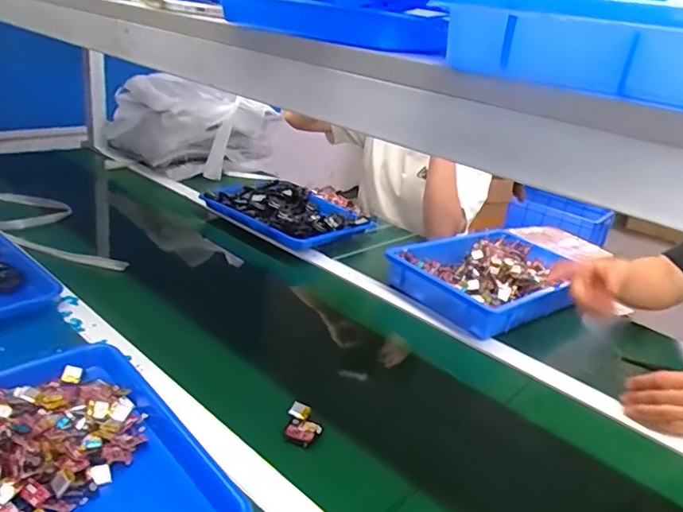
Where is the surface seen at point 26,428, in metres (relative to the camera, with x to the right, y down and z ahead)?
(-0.287, 0.158, 0.495)

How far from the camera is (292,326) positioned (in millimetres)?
2013

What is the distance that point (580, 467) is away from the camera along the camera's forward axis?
1.149 metres

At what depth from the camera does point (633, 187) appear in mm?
314

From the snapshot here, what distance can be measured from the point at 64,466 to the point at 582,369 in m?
0.761

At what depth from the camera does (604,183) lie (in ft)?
1.042

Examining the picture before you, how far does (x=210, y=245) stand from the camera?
4.684 ft

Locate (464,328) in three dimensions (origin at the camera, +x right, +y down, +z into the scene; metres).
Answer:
(0.192, 0.113, 0.845)

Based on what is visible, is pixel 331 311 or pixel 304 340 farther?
pixel 304 340

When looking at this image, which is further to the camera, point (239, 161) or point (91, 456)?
point (239, 161)

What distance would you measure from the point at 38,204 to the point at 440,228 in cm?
82.9

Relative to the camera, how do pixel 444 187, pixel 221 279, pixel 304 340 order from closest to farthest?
pixel 444 187 → pixel 221 279 → pixel 304 340

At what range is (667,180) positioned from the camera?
12.20 inches

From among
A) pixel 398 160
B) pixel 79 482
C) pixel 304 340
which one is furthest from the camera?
pixel 304 340

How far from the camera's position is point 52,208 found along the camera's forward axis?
1095 mm

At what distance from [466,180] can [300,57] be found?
0.737m

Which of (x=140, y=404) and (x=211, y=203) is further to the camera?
(x=211, y=203)

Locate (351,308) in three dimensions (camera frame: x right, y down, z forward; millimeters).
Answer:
(24, 135, 1382)

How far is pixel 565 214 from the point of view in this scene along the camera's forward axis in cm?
271.8

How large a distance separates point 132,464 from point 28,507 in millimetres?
91

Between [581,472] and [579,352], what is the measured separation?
1.321 ft

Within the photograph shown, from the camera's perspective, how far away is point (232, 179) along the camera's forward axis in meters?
1.417

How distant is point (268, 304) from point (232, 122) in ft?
2.419
